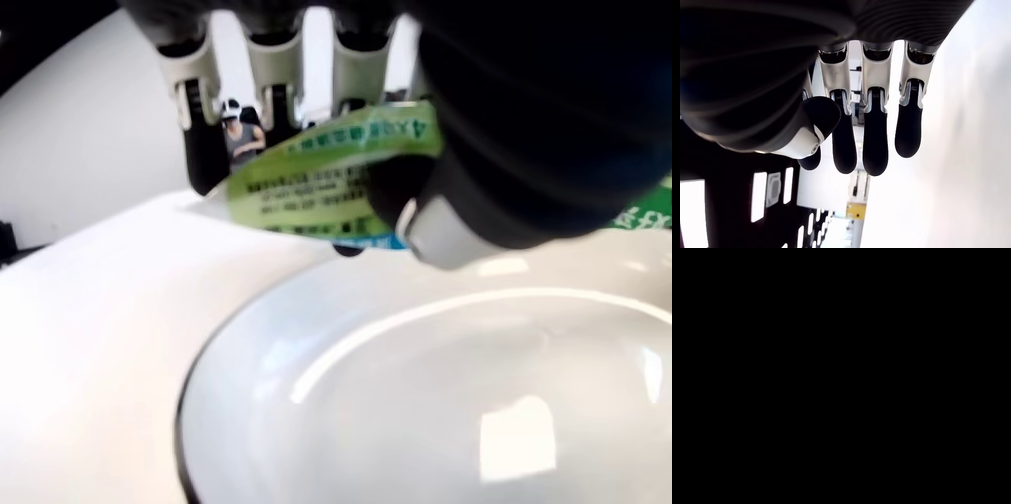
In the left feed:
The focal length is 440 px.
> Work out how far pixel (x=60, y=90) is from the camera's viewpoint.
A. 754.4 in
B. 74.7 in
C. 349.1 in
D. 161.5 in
D
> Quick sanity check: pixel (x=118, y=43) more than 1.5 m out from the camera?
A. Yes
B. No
A
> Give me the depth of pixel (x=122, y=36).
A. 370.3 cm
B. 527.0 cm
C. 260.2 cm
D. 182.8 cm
A
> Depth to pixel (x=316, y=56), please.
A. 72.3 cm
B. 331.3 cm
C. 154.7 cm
B
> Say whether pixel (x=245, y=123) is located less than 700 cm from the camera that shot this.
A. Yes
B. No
A
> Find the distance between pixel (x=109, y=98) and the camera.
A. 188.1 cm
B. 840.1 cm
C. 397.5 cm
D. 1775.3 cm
C
